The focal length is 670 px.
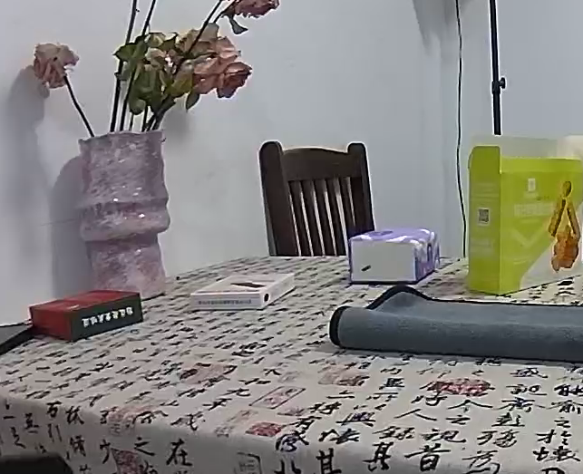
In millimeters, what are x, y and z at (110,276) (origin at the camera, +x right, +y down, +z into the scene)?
(-260, 49, 941)

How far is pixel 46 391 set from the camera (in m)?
0.55

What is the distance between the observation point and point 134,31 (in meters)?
1.09

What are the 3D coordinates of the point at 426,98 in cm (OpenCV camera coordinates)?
(43.0, -46.7, 218.2)

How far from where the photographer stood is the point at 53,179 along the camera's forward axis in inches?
37.73

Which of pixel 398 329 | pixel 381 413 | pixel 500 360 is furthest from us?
pixel 398 329

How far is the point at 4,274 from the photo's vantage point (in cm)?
88.4

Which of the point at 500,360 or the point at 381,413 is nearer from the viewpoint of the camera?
the point at 381,413

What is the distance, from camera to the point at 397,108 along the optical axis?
78.57 inches

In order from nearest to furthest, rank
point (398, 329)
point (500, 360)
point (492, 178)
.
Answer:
point (500, 360), point (398, 329), point (492, 178)

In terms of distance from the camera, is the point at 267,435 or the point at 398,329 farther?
the point at 398,329

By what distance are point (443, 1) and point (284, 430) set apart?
2.14m

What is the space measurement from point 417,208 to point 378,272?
120.9 centimetres

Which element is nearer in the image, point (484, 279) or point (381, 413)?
point (381, 413)

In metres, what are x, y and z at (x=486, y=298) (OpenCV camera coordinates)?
(0.227, 0.070, 0.766)

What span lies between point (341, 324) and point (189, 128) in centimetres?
74.8

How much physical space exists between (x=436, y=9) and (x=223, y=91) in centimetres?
158.9

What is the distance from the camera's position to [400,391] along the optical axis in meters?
0.46

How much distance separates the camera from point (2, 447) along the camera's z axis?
0.56 m

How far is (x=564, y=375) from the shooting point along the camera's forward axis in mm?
459

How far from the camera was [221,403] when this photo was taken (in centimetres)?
47.2

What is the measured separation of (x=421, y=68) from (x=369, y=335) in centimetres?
174.9

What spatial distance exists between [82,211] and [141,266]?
0.12 m
